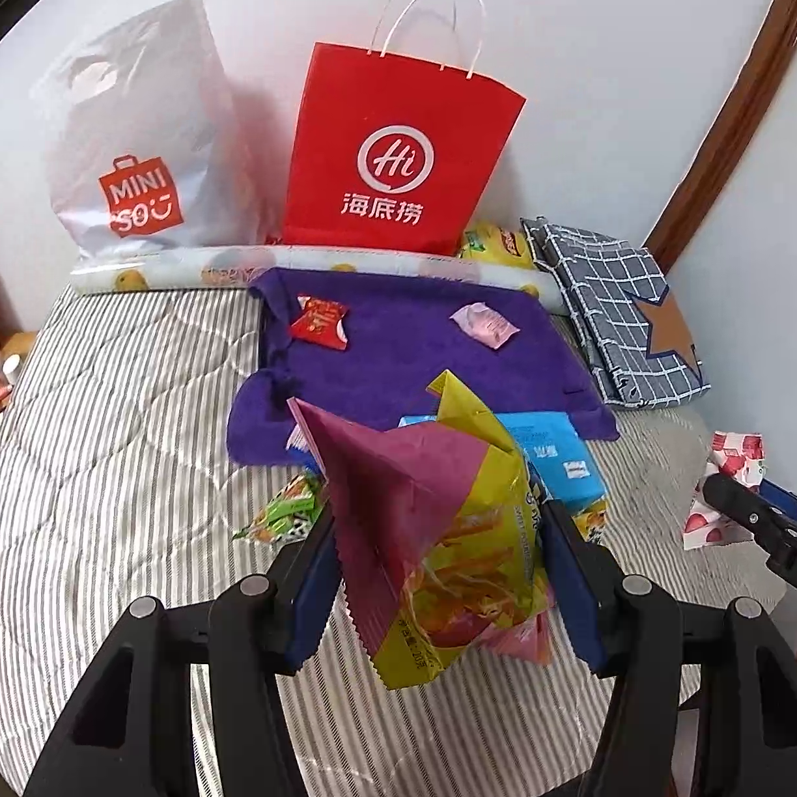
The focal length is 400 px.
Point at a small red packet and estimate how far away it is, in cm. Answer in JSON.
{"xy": [318, 323], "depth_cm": 36.0}
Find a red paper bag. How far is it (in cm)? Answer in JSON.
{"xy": [393, 149], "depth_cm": 36.5}
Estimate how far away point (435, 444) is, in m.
0.106
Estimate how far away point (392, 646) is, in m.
0.106
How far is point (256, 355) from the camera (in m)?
0.345
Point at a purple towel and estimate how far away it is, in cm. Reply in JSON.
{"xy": [413, 351], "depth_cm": 40.9}
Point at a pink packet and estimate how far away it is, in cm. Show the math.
Location: (484, 325)
Edges: (462, 308), (506, 342)
Size in pixels = √((506 - 462)² + (342 - 308)²) = 56 px
True size ≈ 6.5 cm
Distance from the camera = focal length · true size / size in pixels = 400 · 6.5 / 56 = 46.4 cm
